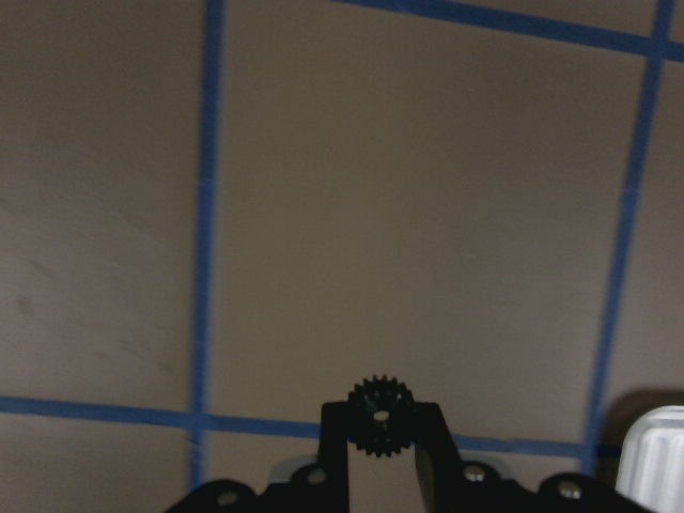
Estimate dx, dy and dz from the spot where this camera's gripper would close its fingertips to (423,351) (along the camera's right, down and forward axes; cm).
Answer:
(3.5, -0.2, 13.2)

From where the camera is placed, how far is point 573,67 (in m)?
0.268

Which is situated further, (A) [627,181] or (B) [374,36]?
(A) [627,181]

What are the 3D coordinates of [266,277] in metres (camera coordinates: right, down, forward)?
(-0.043, 0.012, 0.277)

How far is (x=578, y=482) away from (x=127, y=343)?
24.4cm

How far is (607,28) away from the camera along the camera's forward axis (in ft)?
0.869

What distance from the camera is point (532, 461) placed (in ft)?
1.020

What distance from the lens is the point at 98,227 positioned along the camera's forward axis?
266 mm

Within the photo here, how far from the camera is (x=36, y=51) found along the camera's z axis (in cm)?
24.8

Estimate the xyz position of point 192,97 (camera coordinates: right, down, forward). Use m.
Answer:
(-0.078, -0.082, 0.257)

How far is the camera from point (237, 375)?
0.287 meters

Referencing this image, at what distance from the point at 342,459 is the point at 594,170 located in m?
0.233

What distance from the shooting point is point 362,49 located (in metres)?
0.258

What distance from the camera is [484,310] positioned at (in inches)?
11.42

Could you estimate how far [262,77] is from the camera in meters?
0.258

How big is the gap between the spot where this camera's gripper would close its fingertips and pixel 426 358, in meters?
0.138

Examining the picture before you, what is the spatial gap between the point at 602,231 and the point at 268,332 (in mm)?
200

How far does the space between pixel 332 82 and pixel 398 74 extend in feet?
0.114

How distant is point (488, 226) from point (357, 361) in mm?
108

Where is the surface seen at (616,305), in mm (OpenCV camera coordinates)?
(162, 29, 295)

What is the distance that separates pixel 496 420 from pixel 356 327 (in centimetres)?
10.6

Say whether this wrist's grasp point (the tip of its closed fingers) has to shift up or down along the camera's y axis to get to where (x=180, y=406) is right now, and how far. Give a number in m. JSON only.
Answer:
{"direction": "down", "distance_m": 0.029}

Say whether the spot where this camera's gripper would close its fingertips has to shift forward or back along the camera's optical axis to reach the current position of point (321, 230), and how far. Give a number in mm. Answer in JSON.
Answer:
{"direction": "forward", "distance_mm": 114}

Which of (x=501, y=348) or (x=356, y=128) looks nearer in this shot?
(x=356, y=128)
